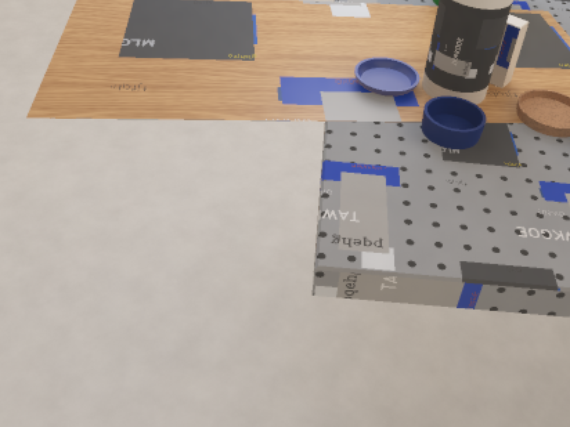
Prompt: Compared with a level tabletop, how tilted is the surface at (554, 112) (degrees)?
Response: About 0°

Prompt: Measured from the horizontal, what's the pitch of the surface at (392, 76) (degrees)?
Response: About 1°

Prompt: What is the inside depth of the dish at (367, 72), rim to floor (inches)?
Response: About 0.3 in

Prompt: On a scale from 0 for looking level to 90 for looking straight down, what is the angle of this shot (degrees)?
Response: About 43°

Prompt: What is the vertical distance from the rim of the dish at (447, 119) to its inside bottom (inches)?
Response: About 0.7 in

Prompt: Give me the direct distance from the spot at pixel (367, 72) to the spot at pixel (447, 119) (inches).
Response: About 3.8 in

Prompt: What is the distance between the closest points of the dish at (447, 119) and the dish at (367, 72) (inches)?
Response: About 1.2 in

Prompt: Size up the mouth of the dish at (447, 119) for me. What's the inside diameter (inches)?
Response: About 1.9 in

